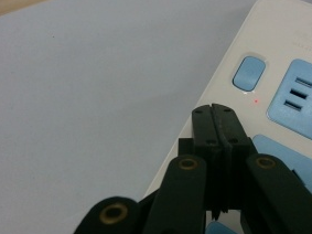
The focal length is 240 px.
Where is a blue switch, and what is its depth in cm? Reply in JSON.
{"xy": [248, 73], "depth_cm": 11.7}
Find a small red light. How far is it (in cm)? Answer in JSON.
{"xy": [256, 102], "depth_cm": 11.2}
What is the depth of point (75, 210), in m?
0.14
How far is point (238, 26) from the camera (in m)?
0.16
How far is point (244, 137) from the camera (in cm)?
7.8
